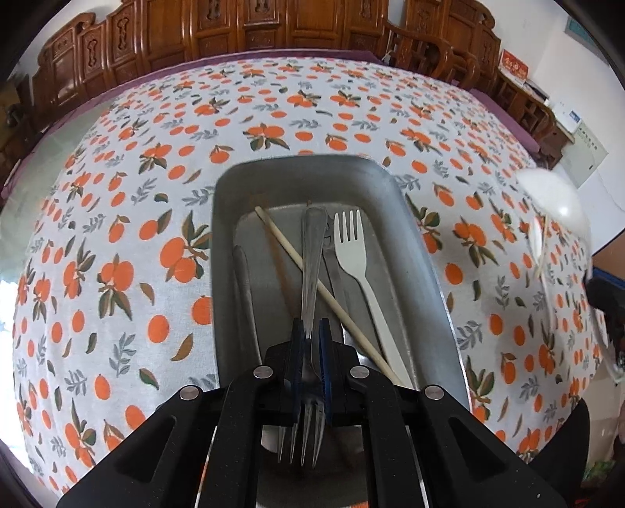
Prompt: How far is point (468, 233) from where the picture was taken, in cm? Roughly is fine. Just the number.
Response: 21

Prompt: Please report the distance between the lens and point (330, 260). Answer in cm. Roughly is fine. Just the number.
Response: 18

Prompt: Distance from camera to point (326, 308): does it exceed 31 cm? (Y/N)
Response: N

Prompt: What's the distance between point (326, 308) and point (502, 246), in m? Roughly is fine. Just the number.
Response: 0.22

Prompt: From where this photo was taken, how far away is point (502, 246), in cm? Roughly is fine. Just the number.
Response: 21

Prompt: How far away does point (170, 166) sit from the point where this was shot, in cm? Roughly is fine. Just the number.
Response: 22

